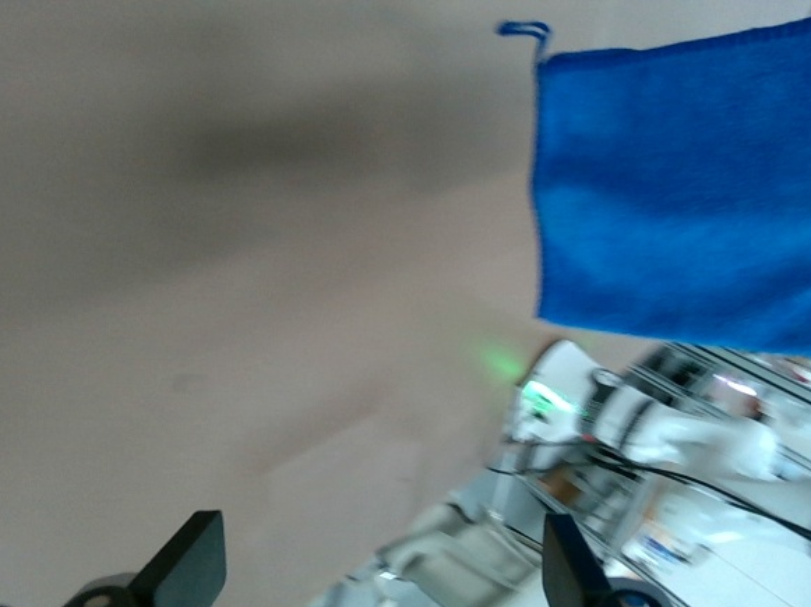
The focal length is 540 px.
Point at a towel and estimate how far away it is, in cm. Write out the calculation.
Location: (698, 194)
Endpoints: (695, 41), (695, 342)
Apparent span = 342 - 41 = 301 px
True span ≈ 18.0 cm
Distance from the camera = focal length * true span / apparent span = 540 * 18.0 / 301 = 32.3 cm
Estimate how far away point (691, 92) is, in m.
0.299
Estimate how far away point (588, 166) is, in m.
0.335
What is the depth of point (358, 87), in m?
0.469
